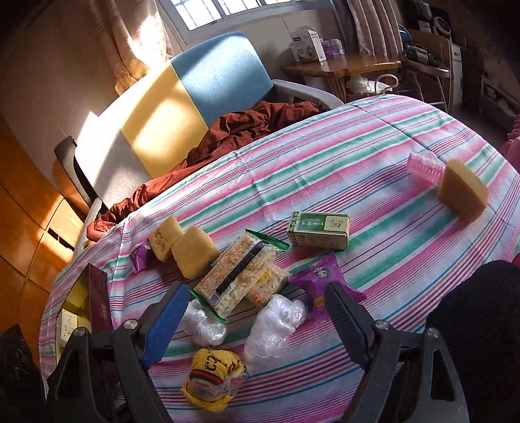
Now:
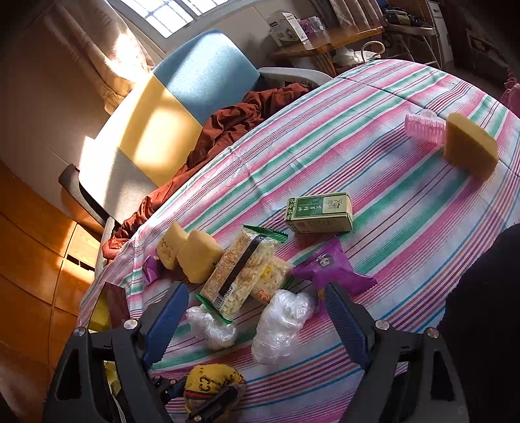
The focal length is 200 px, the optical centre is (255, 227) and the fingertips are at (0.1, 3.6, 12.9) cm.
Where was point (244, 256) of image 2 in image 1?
[245, 258]
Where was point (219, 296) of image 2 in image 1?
[216, 294]
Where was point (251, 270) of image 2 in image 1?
[251, 273]
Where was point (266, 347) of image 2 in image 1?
[261, 346]
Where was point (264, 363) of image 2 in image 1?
[255, 363]
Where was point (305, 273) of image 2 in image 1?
[303, 282]
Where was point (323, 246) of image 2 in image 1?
[320, 259]
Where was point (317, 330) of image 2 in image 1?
[307, 335]
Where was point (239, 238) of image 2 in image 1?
[242, 240]
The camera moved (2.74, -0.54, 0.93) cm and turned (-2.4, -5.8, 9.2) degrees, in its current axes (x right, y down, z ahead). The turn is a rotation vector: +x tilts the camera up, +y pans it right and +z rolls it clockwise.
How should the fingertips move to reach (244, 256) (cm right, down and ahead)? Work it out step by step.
Match in image 1: (245, 258)
Lens distortion: small
Corrected for the turn = (245, 258) rotated by (2.4, 5.8, -9.2) degrees = (270, 249)
Disparity in x = 270 - 244 = 26 px
Pixels from centre = 270 - 255 = 15 px
Depth = (focal length · move right - pixels from centre · move ahead) / disparity = (200 · 2.74 - 15 · 0.93) / 26 = (548 - 13.95) / 26 = 534.05 / 26 = 20.5 cm
Right of the camera = (x - centre x) · depth / focal length = (244 - 255) · 20.5 / 200 = -1.1 cm
Down from the camera = (y - centre y) · depth / focal length = (256 - 227) · 20.5 / 200 = 3.0 cm
From the fingertips = (right, down, depth) - fingertips = (-1.1, 3.0, 20.5) - (0.1, 3.6, 12.9) = (-1.2, -0.6, 7.6) cm
Would the fingertips close on that exact spot? no
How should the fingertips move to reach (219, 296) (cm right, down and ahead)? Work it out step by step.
Match in image 1: (216, 294)
Lens distortion: small
Corrected for the turn = (216, 294) rotated by (2.4, 5.8, -9.2) degrees = (247, 288)
Disparity in x = 247 - 219 = 28 px
Pixels from centre = 247 - 255 = -8 px
Depth = (focal length · move right - pixels from centre · move ahead) / disparity = (200 · 2.74 - (-8) · 0.93) / 28 = (548 - (-7.44)) / 28 = 555.44 / 28 = 19.8 cm
Right of the camera ≈ -3.8 cm
Down from the camera ≈ 7.2 cm
From the fingertips = (right, down, depth) - fingertips = (-3.8, 7.2, 19.8) - (0.1, 3.6, 12.9) = (-3.9, 3.6, 6.9) cm
Would the fingertips close on that exact spot? no
